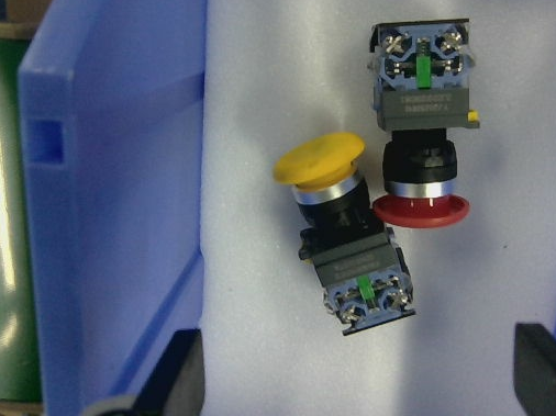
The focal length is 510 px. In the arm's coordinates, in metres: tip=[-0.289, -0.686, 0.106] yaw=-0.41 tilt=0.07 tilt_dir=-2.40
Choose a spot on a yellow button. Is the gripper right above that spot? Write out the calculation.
Yellow button: at (319, 164)
Spot straight below the gripper: (350, 273)
Gap right in the picture ≈ -0.011 m
Gap up in the picture ≈ 0.046 m
Picture right, in the arm's axes = (cos(yaw), sin(yaw)) = (cos(-0.41), sin(-0.41)) = (0.917, -0.399)
Picture up, in the arm's axes = (-sin(yaw), cos(yaw)) = (0.399, 0.917)
Move = gap right · picture right + gap up · picture up = -0.011 · (0.917, -0.399) + 0.046 · (0.399, 0.917) = (0.008, 0.047) m
New position = tip + move = (-0.289, -0.686) + (0.008, 0.047) = (-0.281, -0.639) m
Length of the move = √(0.008² + 0.047²) = 0.048 m
Lined up (within 0.02 m)? 0.048 ≥ 0.02, so no
